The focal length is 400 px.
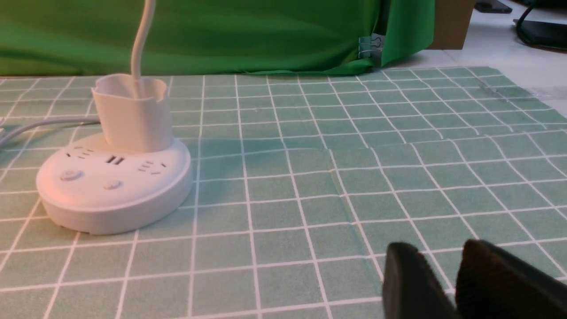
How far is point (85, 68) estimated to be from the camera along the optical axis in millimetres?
578

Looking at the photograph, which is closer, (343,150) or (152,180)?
(152,180)

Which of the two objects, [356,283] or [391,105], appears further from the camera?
[391,105]

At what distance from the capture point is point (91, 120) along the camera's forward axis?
0.482 m

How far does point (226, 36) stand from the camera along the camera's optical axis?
0.592 m

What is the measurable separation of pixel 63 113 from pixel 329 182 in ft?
1.119

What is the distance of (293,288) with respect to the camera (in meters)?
0.301

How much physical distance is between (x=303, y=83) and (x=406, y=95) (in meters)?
0.152

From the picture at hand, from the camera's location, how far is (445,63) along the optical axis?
2.246ft

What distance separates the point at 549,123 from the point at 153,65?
55.1 cm

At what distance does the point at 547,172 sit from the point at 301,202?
0.271 metres

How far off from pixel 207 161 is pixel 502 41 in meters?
0.657

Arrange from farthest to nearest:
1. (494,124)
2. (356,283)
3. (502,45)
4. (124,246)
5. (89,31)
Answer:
(502,45) > (89,31) > (494,124) > (124,246) > (356,283)

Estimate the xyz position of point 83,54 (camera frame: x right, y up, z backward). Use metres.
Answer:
(-0.291, 0.157, -0.566)

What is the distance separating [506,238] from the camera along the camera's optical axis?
0.352m

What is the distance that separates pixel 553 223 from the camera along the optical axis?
36.8 centimetres

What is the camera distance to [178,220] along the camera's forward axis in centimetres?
35.6

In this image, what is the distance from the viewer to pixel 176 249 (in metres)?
0.328

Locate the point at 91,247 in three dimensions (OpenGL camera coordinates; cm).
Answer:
(-16.3, -6.5, -32.7)

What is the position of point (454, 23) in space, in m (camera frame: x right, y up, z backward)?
(0.285, 0.252, -0.708)

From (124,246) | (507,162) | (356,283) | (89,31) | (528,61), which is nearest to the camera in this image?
(356,283)

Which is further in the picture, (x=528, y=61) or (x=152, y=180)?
(x=528, y=61)

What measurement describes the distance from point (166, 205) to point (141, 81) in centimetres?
11.9
